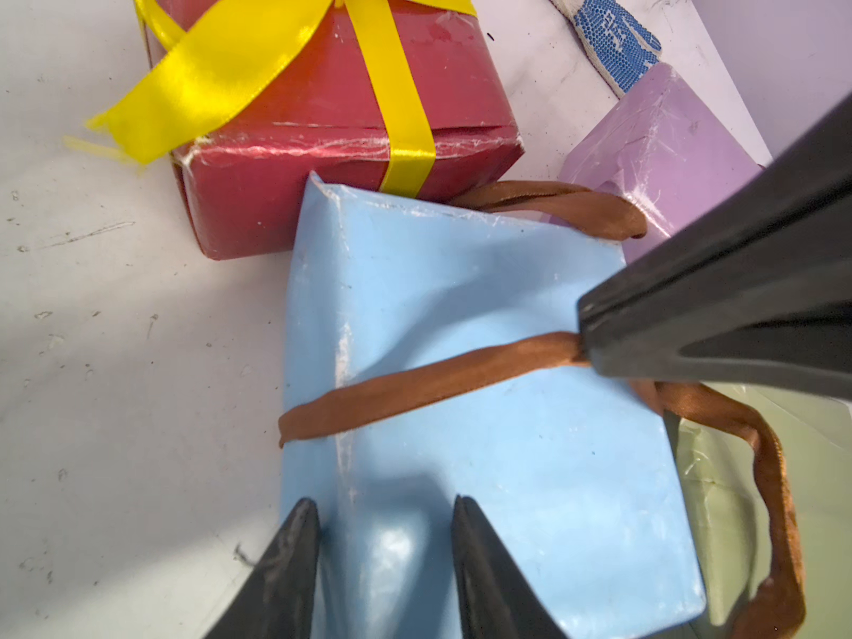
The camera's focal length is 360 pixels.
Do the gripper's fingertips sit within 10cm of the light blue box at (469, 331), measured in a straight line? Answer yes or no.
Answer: Yes
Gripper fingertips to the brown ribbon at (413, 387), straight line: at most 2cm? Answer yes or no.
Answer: No
